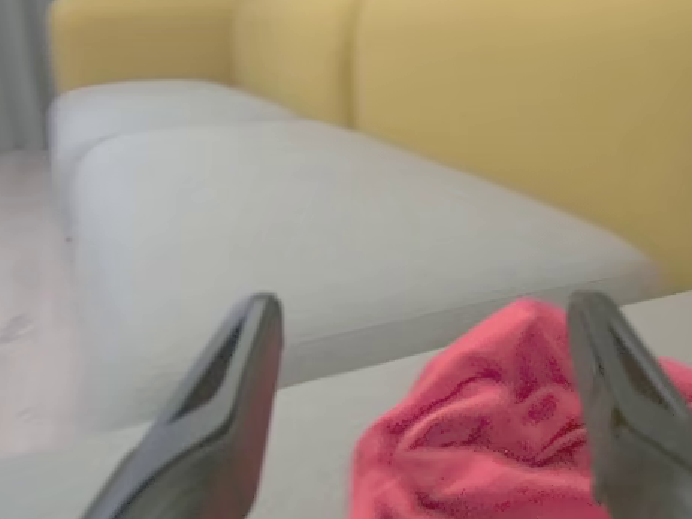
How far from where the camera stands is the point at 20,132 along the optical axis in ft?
11.61

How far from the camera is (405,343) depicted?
0.63 m

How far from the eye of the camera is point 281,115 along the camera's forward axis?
5.945ft

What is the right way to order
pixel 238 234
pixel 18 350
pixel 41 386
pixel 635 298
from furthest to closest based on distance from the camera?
1. pixel 18 350
2. pixel 41 386
3. pixel 238 234
4. pixel 635 298

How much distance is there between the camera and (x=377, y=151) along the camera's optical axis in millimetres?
1226

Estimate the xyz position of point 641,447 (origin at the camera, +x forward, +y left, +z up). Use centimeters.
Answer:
(7.7, -3.2, -2.1)

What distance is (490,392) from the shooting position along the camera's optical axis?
25.2 cm

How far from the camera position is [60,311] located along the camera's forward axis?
1601 mm

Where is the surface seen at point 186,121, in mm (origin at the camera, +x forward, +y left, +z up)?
(1655, 347, 303)

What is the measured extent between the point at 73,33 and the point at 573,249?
7.910 ft

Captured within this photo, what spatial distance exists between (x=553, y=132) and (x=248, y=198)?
42.4cm

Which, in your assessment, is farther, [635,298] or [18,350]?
[18,350]

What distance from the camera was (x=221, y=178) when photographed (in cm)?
104.1

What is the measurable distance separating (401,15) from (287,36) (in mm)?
758

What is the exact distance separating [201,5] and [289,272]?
2.34 meters

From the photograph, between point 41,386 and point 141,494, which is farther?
point 41,386

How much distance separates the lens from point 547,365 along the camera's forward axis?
0.28m

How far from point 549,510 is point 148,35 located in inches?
109.62

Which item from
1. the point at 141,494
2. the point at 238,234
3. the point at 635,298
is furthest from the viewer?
the point at 238,234

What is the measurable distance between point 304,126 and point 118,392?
983mm

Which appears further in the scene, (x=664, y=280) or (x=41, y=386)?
(x=41, y=386)

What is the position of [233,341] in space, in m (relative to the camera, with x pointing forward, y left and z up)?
(0.096, 0.014, -0.011)

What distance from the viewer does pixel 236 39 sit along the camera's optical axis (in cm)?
272.2
